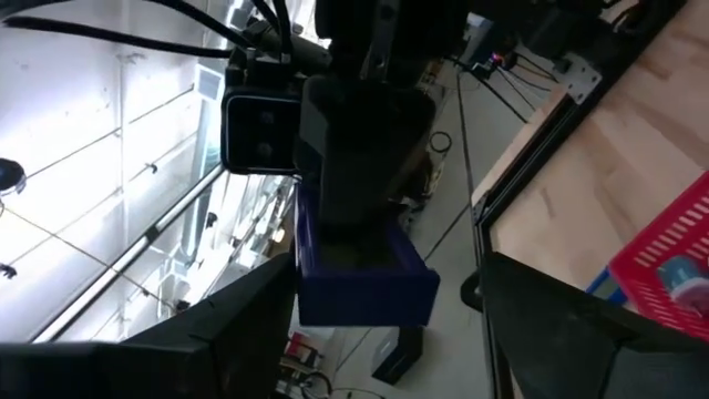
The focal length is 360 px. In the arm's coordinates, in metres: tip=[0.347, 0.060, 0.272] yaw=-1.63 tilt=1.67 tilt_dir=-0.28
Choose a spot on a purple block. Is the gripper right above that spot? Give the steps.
Purple block: pixel (366, 272)
Spot straight below the gripper: (390, 265)
Error right in the image ≈ -0.001 m
Error up in the image ≈ -0.014 m
Image right, in the arm's axes = (cos(yaw), sin(yaw)) = (cos(-1.63), sin(-1.63)) = (-0.059, -0.998)
Image up, in the arm's axes = (-sin(yaw), cos(yaw)) = (0.998, -0.059)
Move = error right × image right + error up × image up = -0.001 × (-0.059, -0.998) + (-0.014) × (0.998, -0.059) = (-0.014, 0.002) m
Goal = tip + move = (0.347, 0.060) + (-0.014, 0.002) = (0.333, 0.062) m
Distance to move = √((-0.014)² + 0.002²) = 0.014 m
Lined up (within 0.02 m)? 0.014 < 0.02, so yes
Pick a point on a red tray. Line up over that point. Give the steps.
Red tray: pixel (665, 239)
Spot straight below the gripper: (390, 265)
Error right in the image ≈ 0.074 m
Error up in the image ≈ 0.196 m
Image right, in the arm's axes = (cos(yaw), sin(yaw)) = (cos(-1.63), sin(-1.63)) = (-0.059, -0.998)
Image up, in the arm's axes = (-sin(yaw), cos(yaw)) = (0.998, -0.059)
Move = error right × image right + error up × image up = 0.074 × (-0.059, -0.998) + 0.196 × (0.998, -0.059) = (0.191, -0.085) m
Goal = tip + move = (0.347, 0.060) + (0.191, -0.085) = (0.538, -0.025) m
Distance to move = √(0.191² + (-0.085)²) = 0.209 m
Lined up before the move (within 0.02 m)? 0.209 ≥ 0.02, so no
